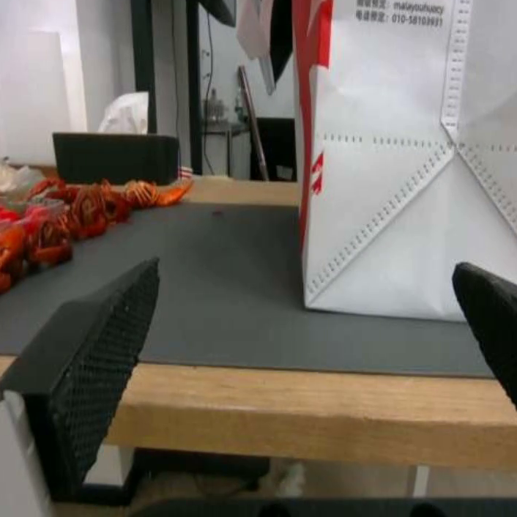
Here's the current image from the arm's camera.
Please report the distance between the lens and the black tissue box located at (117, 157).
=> 0.735 meters
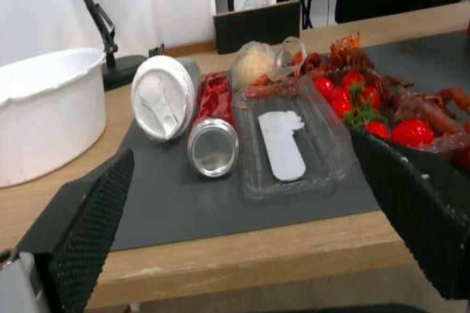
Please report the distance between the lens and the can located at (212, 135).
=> 0.277 meters
